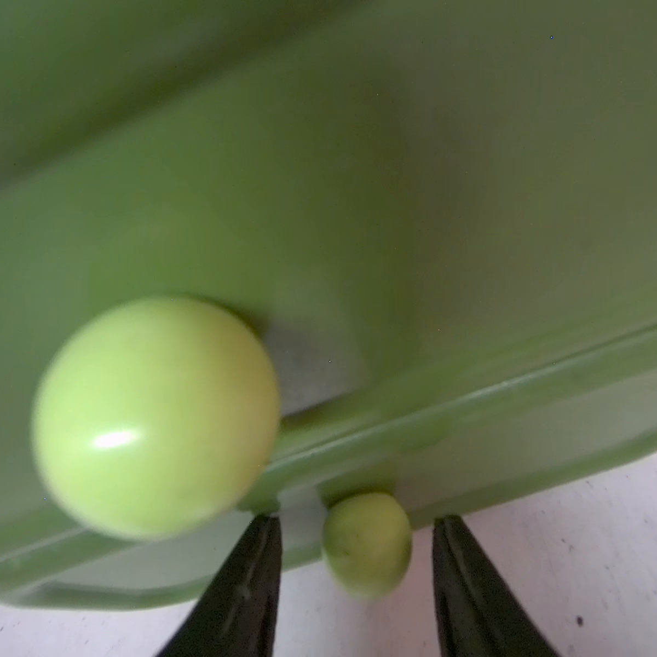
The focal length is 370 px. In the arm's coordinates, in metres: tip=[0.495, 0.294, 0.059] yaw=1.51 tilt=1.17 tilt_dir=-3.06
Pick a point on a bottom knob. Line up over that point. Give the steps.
Bottom knob: pixel (367, 548)
Spot straight below the gripper: (365, 537)
Error right in the picture ≈ 0.002 m
Error up in the picture ≈ -0.003 m
Picture right, in the arm's axes = (cos(yaw), sin(yaw)) = (cos(1.51), sin(1.51)) = (0.061, 0.998)
Picture up, in the arm's axes = (-sin(yaw), cos(yaw)) = (-0.998, 0.061)
Move = error right * picture right + error up * picture up = 0.002 * (0.061, 0.998) + (-0.003) * (-0.998, 0.061) = (0.003, 0.002) m
New position = tip + move = (0.495, 0.294) + (0.003, 0.002) = (0.498, 0.296) m
Length of the move = sqrt(0.003^2 + 0.002^2) = 0.004 m
Already lined up (within 0.02 m)? 0.004 < 0.02, so yes
